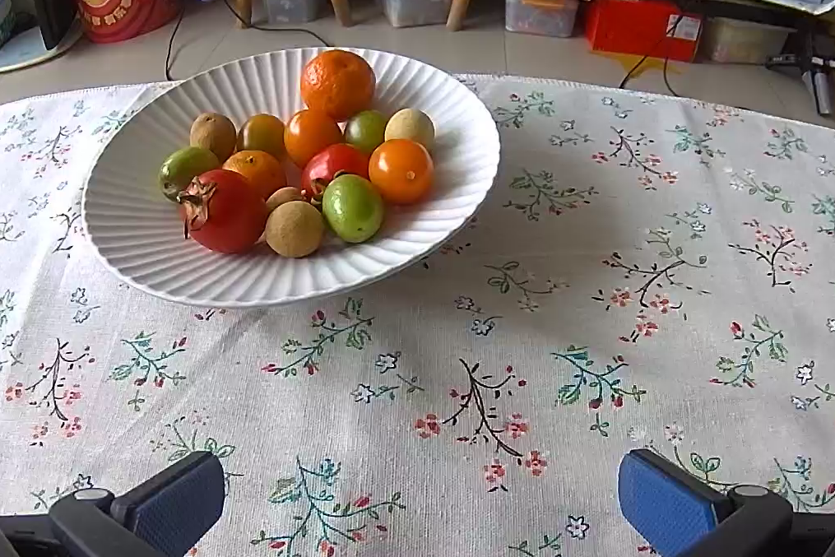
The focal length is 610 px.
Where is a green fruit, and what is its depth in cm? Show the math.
Location: (350, 205)
Edge pixels: (329, 184), (375, 230)
Size in pixels = sqrt((375 - 329)**2 + (230 - 184)**2) = 65 px
True size ~ 2.9 cm
Distance = focal length * true size / size in pixels = 610 * 2.9 / 65 = 27.2 cm
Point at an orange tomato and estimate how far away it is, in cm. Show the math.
Location: (401, 168)
Edge pixels: (368, 171), (433, 171)
Size in pixels = 433 - 368 = 65 px
True size ~ 2.9 cm
Distance = focal length * true size / size in pixels = 610 * 2.9 / 65 = 27.2 cm
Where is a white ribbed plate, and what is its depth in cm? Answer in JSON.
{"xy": [136, 231], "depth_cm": 26.0}
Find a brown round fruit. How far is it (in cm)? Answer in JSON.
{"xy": [213, 131], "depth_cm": 29.6}
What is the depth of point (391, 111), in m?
0.329
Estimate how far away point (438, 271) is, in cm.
28.6
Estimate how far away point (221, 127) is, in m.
0.300
